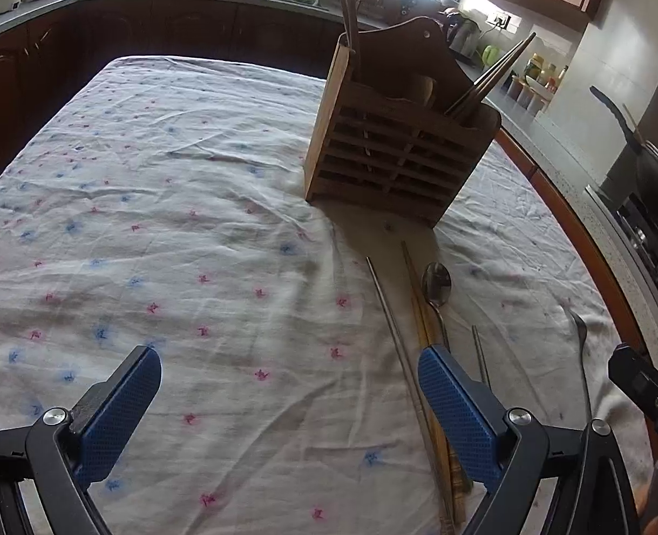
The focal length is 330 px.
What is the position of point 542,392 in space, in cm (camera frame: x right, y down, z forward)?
(20.0, 11.5, 24.5)

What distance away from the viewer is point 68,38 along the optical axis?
796 millimetres

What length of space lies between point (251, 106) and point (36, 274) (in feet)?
1.076

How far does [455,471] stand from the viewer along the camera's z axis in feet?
0.586

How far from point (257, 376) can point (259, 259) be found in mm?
88

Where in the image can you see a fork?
[582,354]

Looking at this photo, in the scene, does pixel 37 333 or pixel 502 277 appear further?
pixel 502 277

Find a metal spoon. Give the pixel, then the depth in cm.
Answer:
(436,286), 26.5 cm

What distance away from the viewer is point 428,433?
0.193 meters

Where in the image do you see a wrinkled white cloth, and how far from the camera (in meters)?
[173,235], 0.224 meters

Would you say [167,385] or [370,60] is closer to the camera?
[167,385]

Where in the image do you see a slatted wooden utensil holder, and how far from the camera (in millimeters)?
[397,146], 264 millimeters

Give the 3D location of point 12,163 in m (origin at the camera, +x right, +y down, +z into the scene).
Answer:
(-0.315, -0.104, 0.208)

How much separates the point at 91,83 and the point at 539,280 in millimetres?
664

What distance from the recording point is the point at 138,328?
174 millimetres

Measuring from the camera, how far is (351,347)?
0.217 meters

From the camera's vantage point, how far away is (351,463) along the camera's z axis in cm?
16.8

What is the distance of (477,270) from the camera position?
1.048 feet

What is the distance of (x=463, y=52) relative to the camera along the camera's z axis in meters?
1.246

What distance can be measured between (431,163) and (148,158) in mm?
261
